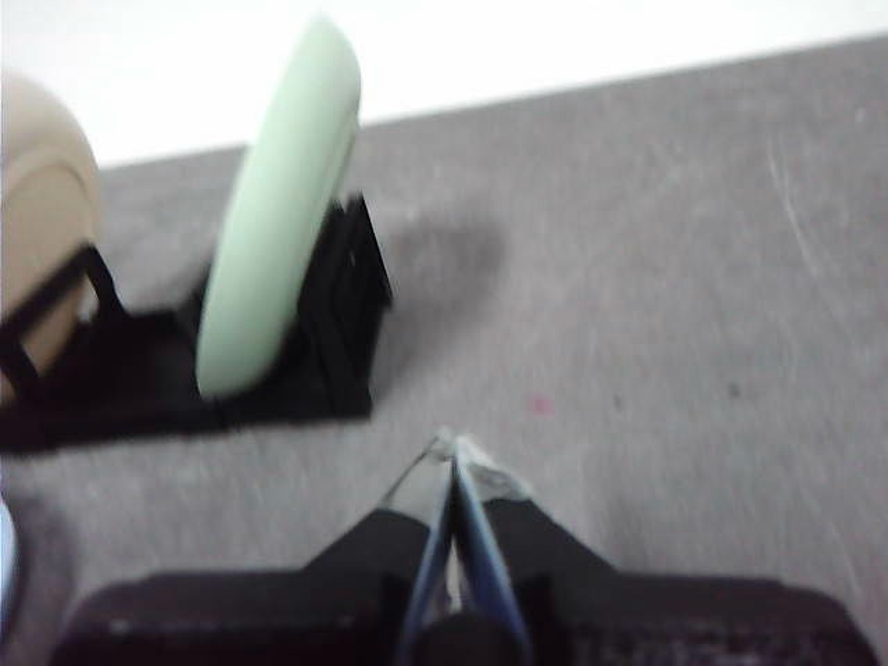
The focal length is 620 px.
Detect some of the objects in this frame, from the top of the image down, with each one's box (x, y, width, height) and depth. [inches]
green plate: [196, 17, 165, 381], 9.2 in
beige plate: [0, 72, 100, 300], 13.5 in
light blue plate: [0, 500, 17, 138], 10.7 in

